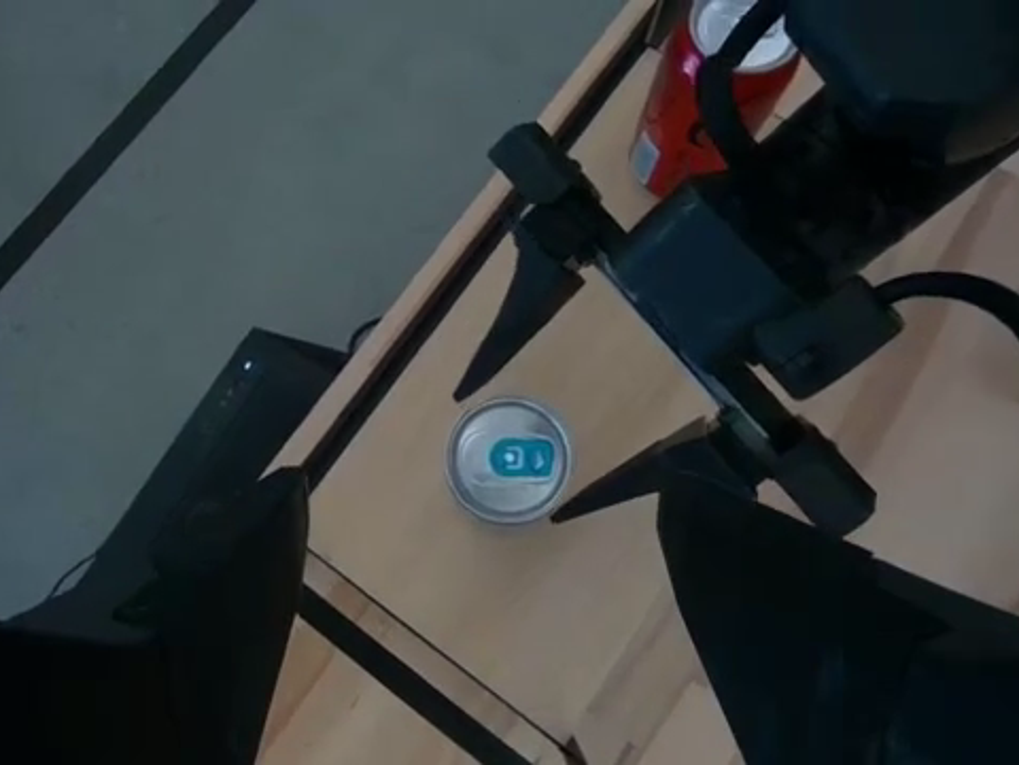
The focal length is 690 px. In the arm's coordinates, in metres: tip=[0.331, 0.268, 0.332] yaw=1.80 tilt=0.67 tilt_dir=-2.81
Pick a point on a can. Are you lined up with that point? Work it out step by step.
Can: pixel (508, 457)
Going straight down, the gripper lands at: (503, 587)
Gap right in the picture ≈ 0.002 m
Gap up in the picture ≈ 0.044 m
Picture right, in the arm's axes = (cos(yaw), sin(yaw)) = (cos(1.80), sin(1.80)) = (-0.227, 0.974)
Picture up, in the arm's axes = (-sin(yaw), cos(yaw)) = (-0.974, -0.227)
Move = gap right * picture right + gap up * picture up = 0.002 * (-0.227, 0.974) + 0.044 * (-0.974, -0.227) = (-0.043, -0.008) m
Goal = tip + move = (0.331, 0.268) + (-0.043, -0.008) = (0.288, 0.260) m
Distance to move = sqrt((-0.043)^2 + (-0.008)^2) = 0.044 m
Lined up (within 0.02 m)? 0.044 >= 0.02, so no
